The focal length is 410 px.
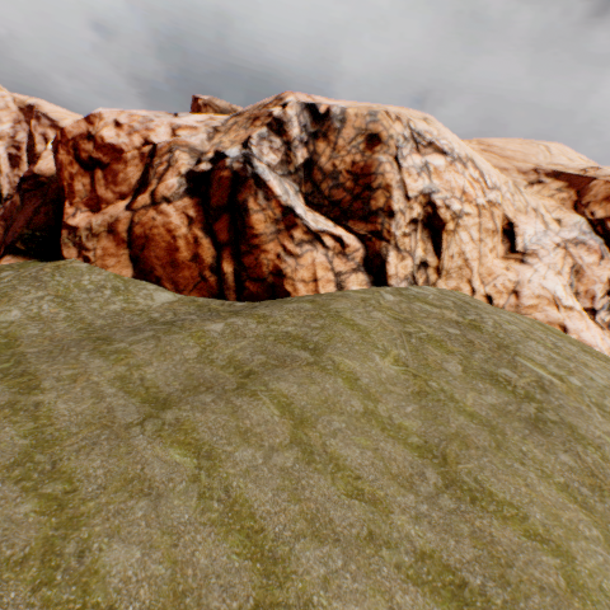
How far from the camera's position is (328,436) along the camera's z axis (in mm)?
11766

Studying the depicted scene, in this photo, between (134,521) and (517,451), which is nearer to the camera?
(134,521)

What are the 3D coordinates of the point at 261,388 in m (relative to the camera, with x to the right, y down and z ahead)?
(-1.49, 2.77, 13.40)

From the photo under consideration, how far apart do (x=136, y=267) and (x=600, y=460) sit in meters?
25.0

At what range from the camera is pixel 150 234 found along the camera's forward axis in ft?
83.2

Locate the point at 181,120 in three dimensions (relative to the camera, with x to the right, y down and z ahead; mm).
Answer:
(-8890, -13158, 28933)

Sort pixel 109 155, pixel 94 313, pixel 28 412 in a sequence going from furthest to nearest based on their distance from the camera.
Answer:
pixel 109 155, pixel 94 313, pixel 28 412

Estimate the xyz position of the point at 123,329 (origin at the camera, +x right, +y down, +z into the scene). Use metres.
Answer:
(-8.65, 1.18, 18.91)

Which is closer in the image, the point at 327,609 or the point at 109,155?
the point at 327,609

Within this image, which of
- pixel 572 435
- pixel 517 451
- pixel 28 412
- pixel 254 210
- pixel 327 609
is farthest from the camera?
pixel 254 210

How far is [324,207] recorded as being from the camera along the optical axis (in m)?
26.0

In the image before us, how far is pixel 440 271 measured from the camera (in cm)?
2708

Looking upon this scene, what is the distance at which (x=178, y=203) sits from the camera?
2522cm

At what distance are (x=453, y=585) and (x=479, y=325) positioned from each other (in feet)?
48.3

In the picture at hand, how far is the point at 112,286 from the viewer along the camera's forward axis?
80.2 ft

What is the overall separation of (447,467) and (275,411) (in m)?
5.17

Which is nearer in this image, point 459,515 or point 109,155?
point 459,515

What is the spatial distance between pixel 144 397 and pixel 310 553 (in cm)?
713

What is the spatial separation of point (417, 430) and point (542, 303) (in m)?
22.2

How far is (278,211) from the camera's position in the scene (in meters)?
23.8

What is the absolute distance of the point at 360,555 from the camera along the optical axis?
8370 millimetres

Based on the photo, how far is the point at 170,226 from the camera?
2520 cm

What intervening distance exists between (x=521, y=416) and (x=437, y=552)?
7.91m
